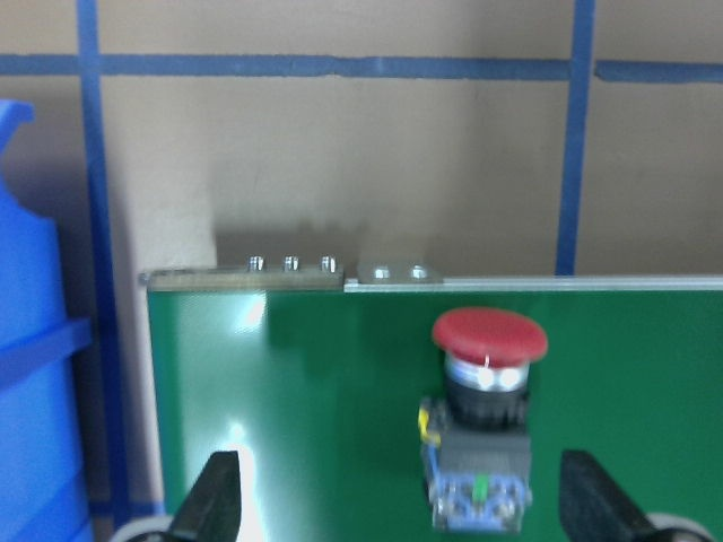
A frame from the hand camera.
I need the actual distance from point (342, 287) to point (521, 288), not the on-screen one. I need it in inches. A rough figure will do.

3 inches

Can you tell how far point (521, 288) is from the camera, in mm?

205 millimeters

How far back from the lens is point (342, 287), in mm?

203 millimeters

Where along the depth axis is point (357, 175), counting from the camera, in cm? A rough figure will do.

26 centimeters

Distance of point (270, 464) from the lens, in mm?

215 millimeters

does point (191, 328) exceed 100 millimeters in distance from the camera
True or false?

True

